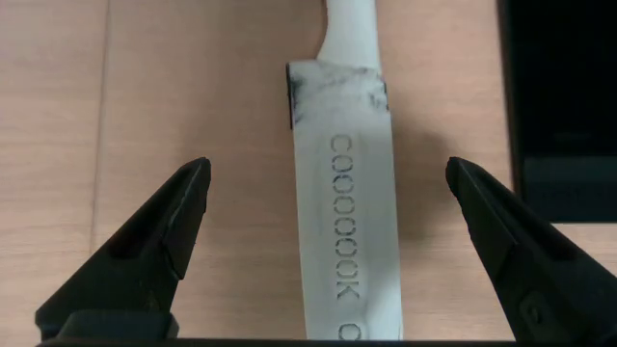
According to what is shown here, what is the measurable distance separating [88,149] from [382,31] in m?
0.159

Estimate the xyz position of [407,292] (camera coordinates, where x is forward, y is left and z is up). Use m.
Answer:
(0.138, -0.045, -0.053)

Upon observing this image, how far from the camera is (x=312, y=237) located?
131 millimetres

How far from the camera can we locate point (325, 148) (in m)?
0.135

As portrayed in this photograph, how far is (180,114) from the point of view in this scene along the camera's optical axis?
15.6 cm

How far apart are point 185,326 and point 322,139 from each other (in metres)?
0.103

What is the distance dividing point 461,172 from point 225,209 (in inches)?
4.04

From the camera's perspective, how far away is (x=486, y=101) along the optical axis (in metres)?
0.149

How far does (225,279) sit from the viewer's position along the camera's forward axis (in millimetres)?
142

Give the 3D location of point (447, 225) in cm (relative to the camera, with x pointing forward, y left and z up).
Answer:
(14.2, -6.4, -2.3)

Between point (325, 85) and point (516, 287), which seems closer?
point (516, 287)

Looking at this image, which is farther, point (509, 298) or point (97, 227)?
point (97, 227)

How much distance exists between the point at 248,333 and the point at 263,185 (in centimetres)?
6.6

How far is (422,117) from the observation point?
5.88 inches

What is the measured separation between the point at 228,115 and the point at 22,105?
110 mm

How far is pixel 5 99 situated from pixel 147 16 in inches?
3.36

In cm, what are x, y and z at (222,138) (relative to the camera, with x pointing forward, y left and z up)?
(15.2, 4.1, 1.7)

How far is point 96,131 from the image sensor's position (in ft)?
0.513

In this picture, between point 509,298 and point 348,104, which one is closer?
point 509,298

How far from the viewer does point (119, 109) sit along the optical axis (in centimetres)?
15.8

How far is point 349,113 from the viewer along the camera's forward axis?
5.49 inches
